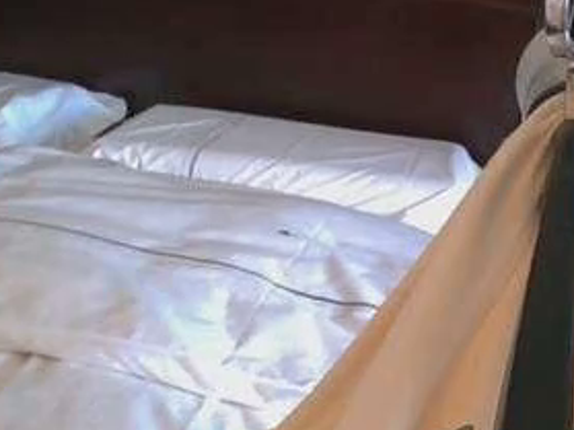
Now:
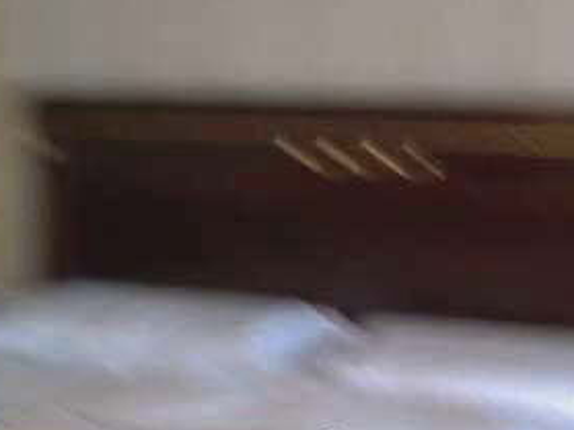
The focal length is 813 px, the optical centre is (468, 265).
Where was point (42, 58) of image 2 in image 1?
out of view
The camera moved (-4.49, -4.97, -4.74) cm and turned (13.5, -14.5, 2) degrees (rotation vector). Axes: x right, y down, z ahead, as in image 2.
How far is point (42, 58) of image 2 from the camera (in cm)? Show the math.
In image 1: out of view, so can't triangulate
Depth by eye ≈ 238.2 cm
